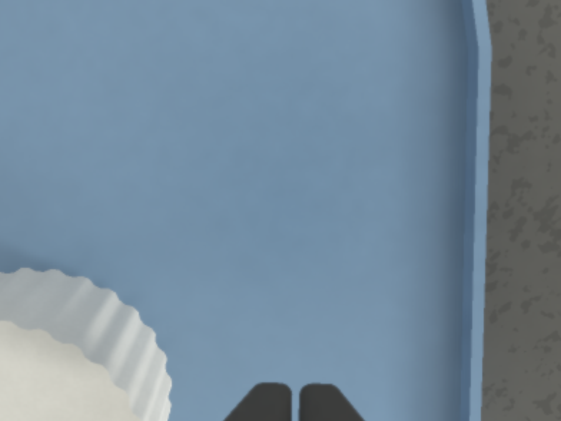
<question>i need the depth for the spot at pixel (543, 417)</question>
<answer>15.0 cm</answer>
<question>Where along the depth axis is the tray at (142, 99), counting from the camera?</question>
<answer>12.6 cm</answer>
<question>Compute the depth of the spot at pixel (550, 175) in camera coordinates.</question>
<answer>13.3 cm</answer>
